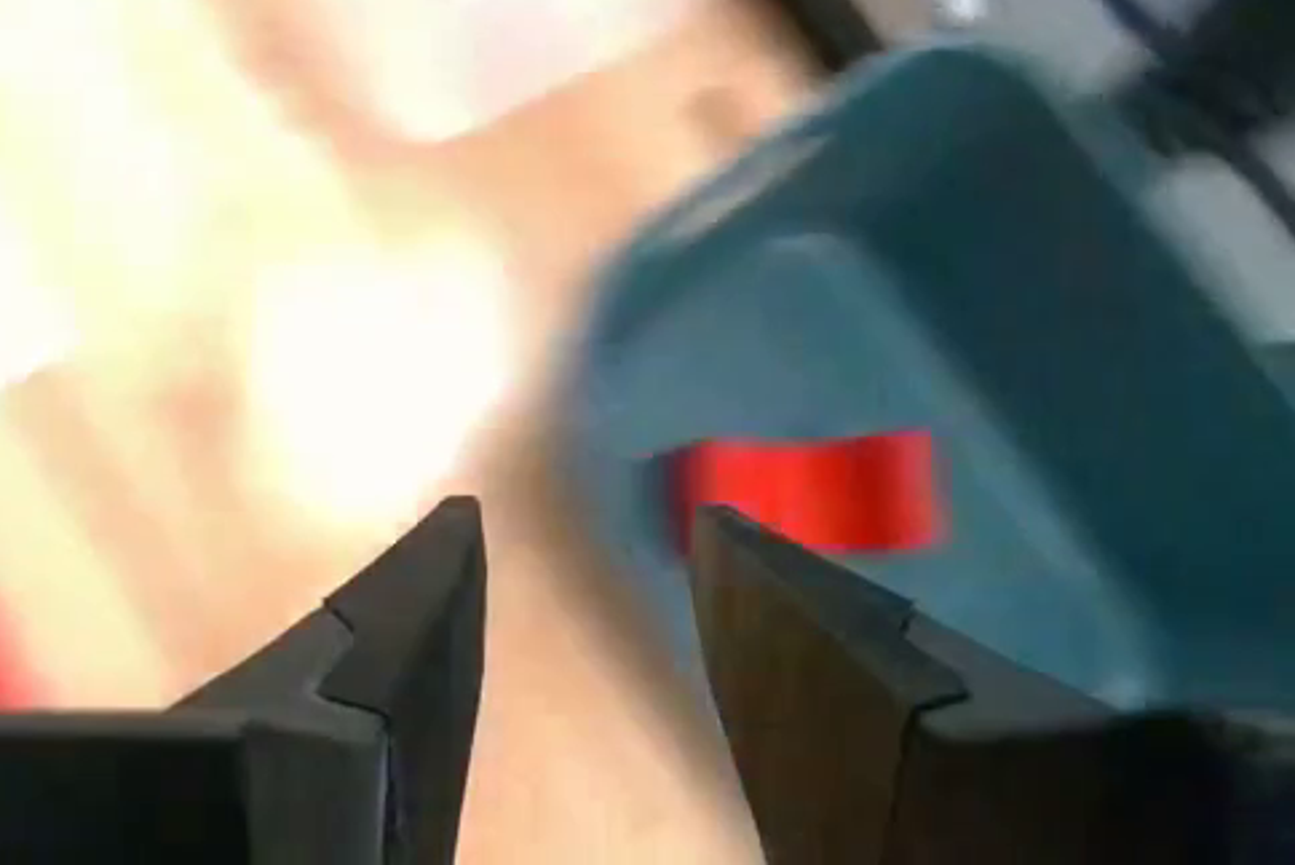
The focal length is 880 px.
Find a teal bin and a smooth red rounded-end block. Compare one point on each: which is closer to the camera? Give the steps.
Teal bin: at (916, 274), depth ≈ 25.5 cm
Smooth red rounded-end block: at (844, 494), depth ≈ 21.9 cm
Comparison: 21.9 < 25.5
Answer: smooth red rounded-end block
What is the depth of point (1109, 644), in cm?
25.2
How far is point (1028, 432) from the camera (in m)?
0.254
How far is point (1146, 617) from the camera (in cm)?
25.2
